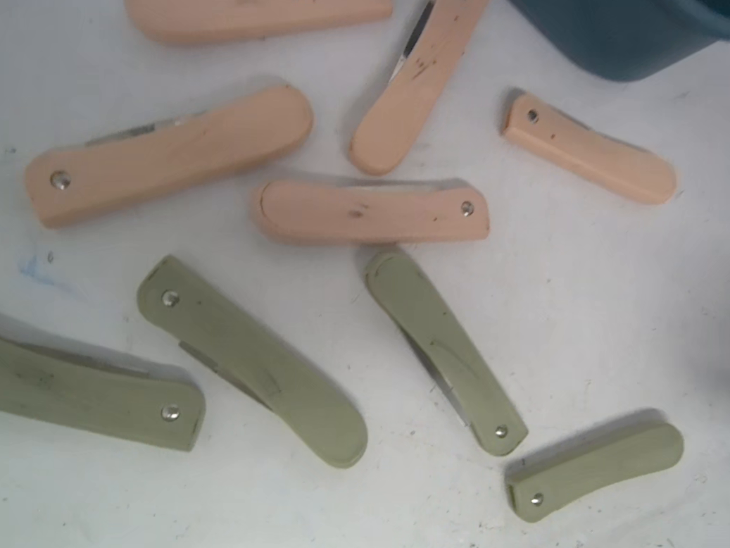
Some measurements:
Tell me: point (458, 189) or point (170, 482), which is nearer the camera? Use a full sentence.
In this photo, of point (458, 189) and point (170, 482), the one closer to the camera is point (170, 482).
Who is nearer to the camera, point (343, 417) or point (582, 365)? Use a full sentence.
Checking point (343, 417) against point (582, 365), the one with less depth is point (343, 417).
How far from the camera would you say point (359, 232) is? Answer in centimetres. Use a full sentence.
In this image, the depth of point (359, 232) is roughly 19.1 centimetres.
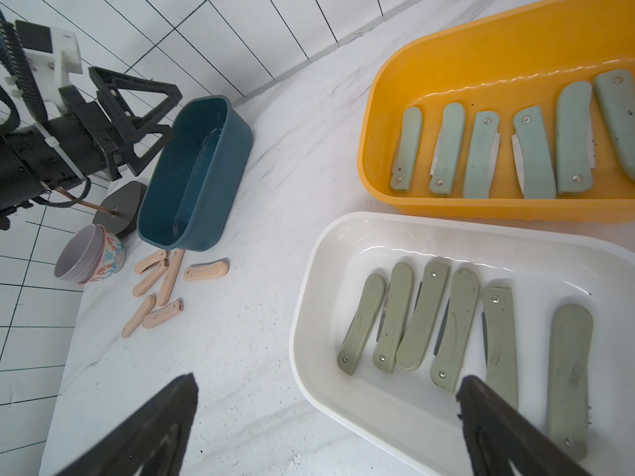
Tell me: point (432, 341) or point (514, 242), which is nearer the camera? Use a full sentence.
In this photo, of point (432, 341) and point (514, 242), the one closer to the camera is point (514, 242).
Who is nearer to the camera, point (368, 110) or point (137, 375)? Use a full sentence.
Checking point (368, 110) against point (137, 375), the one with less depth is point (368, 110).
How far from the camera would you say point (414, 55) is? Answer in centimetres. Use a full sentence.
In this image, the depth of point (414, 55) is roughly 26.9 centimetres.
